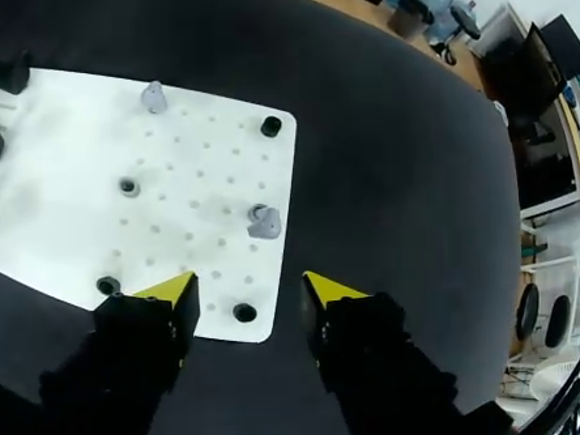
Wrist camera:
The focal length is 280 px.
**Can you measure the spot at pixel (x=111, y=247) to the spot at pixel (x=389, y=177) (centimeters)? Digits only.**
21.3

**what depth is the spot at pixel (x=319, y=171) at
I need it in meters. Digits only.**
0.199

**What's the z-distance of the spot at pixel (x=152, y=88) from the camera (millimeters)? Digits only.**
128

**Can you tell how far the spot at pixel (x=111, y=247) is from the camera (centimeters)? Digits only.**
13.8

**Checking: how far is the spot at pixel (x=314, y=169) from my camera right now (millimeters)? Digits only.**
198

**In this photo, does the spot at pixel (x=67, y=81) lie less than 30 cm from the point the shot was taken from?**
yes

